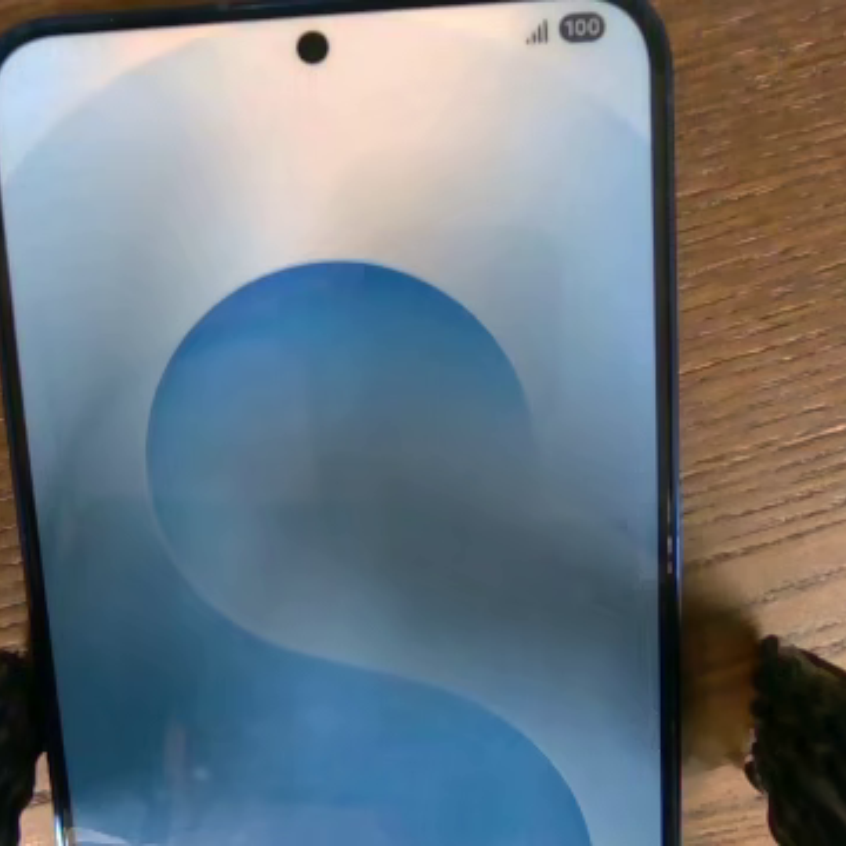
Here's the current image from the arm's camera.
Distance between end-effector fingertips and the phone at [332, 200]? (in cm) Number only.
5.9
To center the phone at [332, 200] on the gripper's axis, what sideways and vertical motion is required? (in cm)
left by 0.6, up by 5.8
